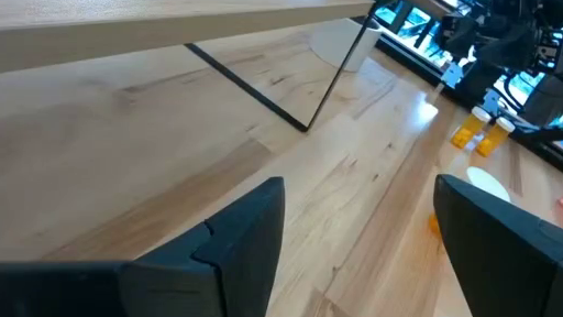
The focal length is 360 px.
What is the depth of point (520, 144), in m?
0.675
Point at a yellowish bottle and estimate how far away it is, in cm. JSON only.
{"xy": [475, 121], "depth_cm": 51.0}
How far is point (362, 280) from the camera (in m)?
0.267
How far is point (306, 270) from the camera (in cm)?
25.1
